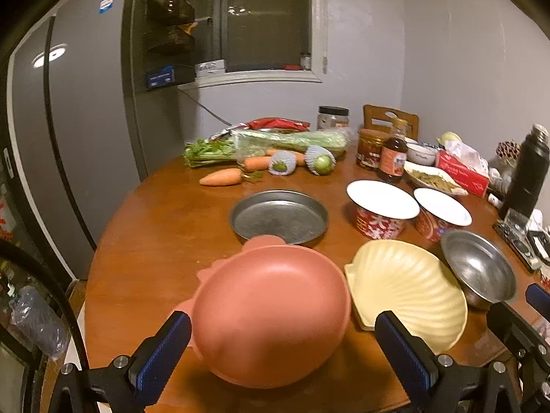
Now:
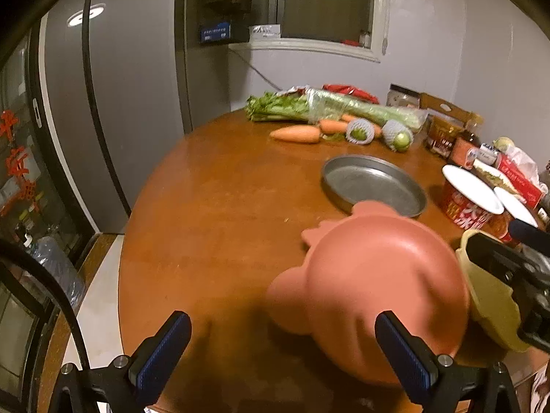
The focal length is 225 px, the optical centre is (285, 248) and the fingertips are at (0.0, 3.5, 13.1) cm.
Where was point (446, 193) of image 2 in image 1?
[353, 209]
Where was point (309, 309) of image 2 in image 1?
[195, 339]
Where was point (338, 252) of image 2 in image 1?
[221, 287]
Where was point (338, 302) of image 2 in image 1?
[219, 331]
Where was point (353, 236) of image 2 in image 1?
[236, 272]
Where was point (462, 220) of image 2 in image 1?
[372, 232]
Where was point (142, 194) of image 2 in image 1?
[100, 243]
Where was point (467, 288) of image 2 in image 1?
[349, 299]
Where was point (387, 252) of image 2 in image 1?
[272, 280]
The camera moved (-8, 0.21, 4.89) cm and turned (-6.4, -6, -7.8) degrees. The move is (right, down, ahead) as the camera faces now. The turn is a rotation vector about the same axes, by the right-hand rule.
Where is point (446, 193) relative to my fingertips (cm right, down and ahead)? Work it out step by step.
Match in image 1: (353, 209)
Lens distortion: too large to triangulate
Depth by eye ≈ 23.9 cm
Right of the camera ≈ 21.7 cm
Down from the camera ≈ -7.3 cm
From the fingertips = (right, down, depth) - fingertips = (21.7, -7.3, 23.9) - (0.0, 3.5, 13.1) = (21.7, -10.8, 10.8) cm
Between the fingers? no
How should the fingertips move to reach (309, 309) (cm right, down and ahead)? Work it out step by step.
Match in image 1: (195, 339)
Lens distortion: too large to triangulate
Depth by eye ≈ 12.8 cm
Right of the camera = (x - centre x) * depth / focal length = (309 - 285) * 12.8 / 225 = 1.4 cm
Down from the camera = (y - centre y) * depth / focal length = (309 - 248) * 12.8 / 225 = 3.5 cm
From the fingertips = (right, down, depth) - fingertips = (1.4, 3.5, 12.8) - (0.0, 3.5, 13.1) = (1.4, 0.0, -0.3) cm
Between the fingers? yes
